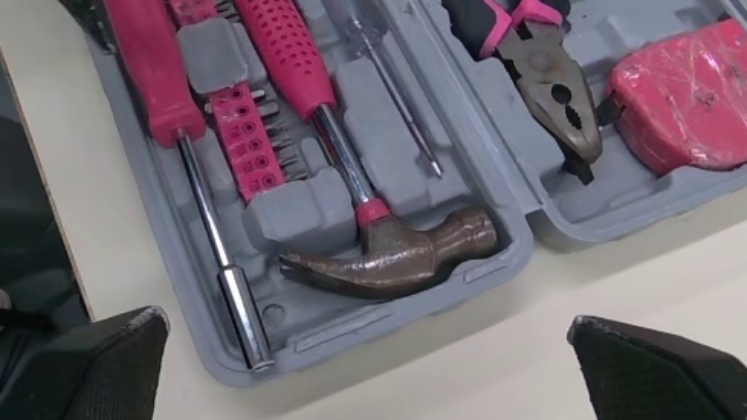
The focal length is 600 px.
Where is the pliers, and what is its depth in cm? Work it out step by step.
Pixel: (526, 35)
Edges: (474, 58), (569, 1)
Apparent span = √((569 - 474)² + (58 - 1)²) = 111 px
Real span ≈ 4.5 cm
Distance = focal length · real span / apparent span = 600 · 4.5 / 111 = 24.3 cm
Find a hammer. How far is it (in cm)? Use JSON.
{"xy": [404, 261], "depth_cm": 20.5}
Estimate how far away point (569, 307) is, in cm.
21.7
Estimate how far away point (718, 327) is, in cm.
21.5
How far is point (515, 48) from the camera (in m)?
0.235
